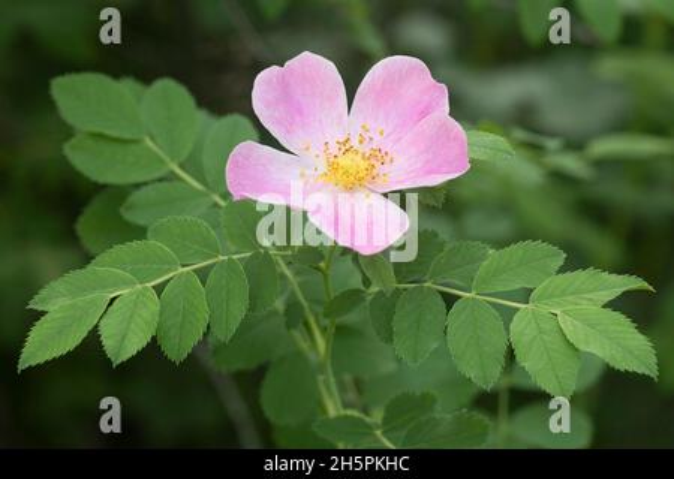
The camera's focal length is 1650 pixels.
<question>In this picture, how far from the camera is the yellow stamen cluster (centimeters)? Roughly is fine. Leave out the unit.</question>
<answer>34</answer>
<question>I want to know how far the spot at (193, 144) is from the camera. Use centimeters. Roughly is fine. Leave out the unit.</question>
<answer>40</answer>
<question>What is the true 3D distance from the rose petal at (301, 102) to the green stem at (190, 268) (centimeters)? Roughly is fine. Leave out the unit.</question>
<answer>4</answer>
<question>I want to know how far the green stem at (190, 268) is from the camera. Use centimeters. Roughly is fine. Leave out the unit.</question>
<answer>33</answer>
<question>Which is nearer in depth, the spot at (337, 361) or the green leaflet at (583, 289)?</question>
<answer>green leaflet at (583, 289)</answer>
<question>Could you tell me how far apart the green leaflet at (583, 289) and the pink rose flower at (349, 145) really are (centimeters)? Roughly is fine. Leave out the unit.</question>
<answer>6</answer>
